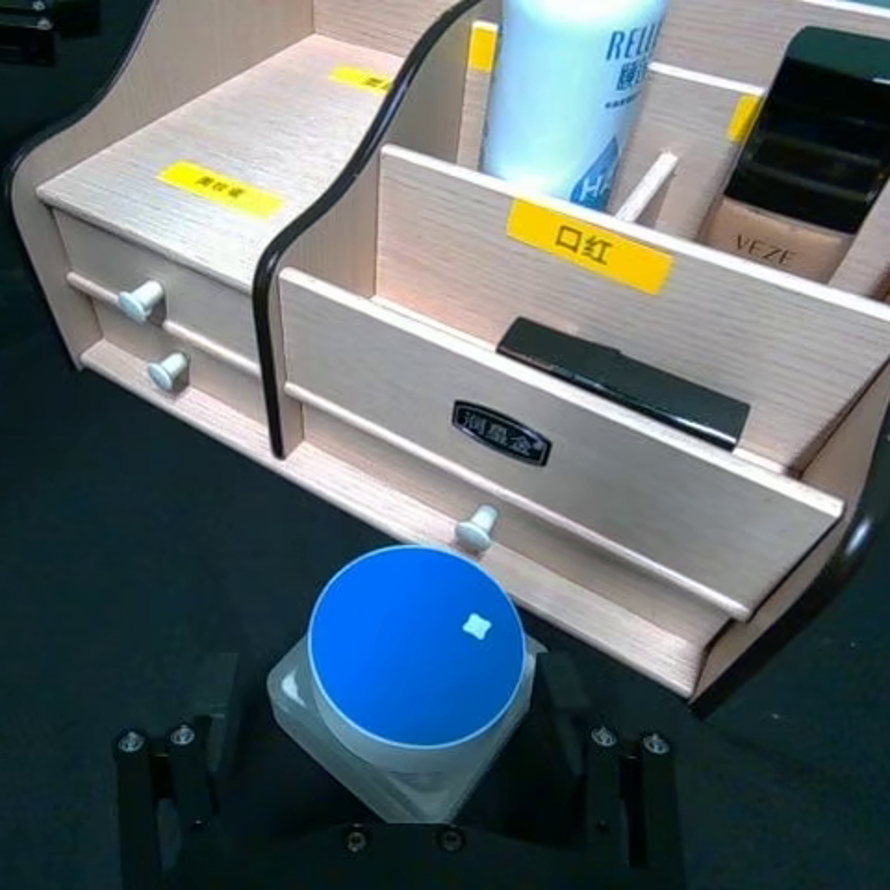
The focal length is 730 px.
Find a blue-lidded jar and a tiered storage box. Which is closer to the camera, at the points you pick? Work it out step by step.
Blue-lidded jar: at (414, 646), depth ≈ 17.9 cm
Tiered storage box: at (581, 486), depth ≈ 20.2 cm
Compare the depths: 17.9 < 20.2
Answer: blue-lidded jar
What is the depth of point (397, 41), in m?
0.328
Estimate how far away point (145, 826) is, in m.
0.121
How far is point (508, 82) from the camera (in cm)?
20.7
